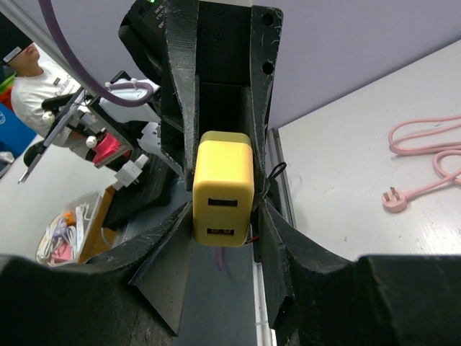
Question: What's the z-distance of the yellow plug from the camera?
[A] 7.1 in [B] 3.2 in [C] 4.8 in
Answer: [C]

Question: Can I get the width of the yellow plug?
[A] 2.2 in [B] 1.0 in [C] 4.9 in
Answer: [B]

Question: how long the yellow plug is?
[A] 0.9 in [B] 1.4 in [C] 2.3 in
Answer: [C]

